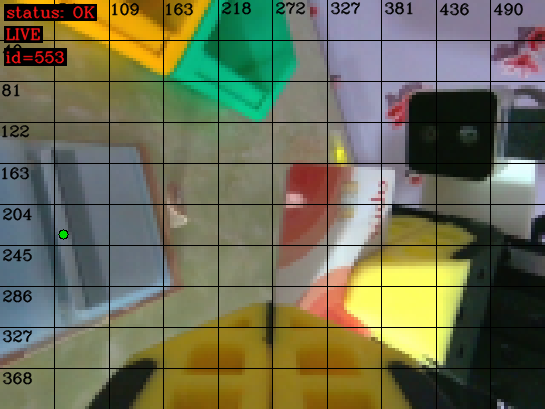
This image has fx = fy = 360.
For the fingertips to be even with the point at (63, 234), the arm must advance 3 inches.
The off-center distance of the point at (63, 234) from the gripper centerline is 4 inches to the left.
